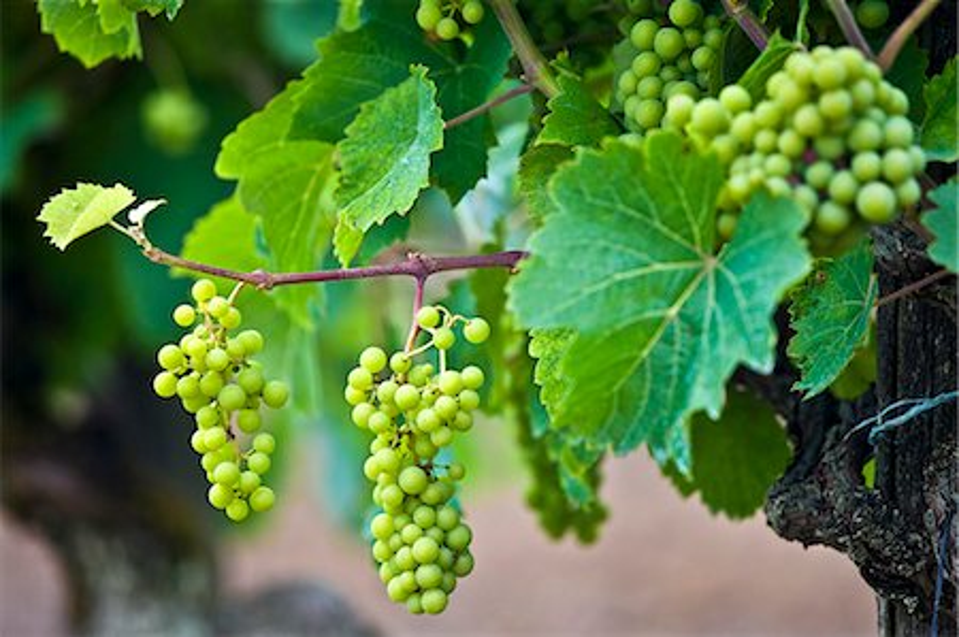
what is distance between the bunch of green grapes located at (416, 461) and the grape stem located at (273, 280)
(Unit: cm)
10.5 centimeters
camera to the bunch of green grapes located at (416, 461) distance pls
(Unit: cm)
108.5 centimeters
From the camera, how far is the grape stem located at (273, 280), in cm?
106.2 centimeters
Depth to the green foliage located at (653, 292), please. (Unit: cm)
96.7 centimeters
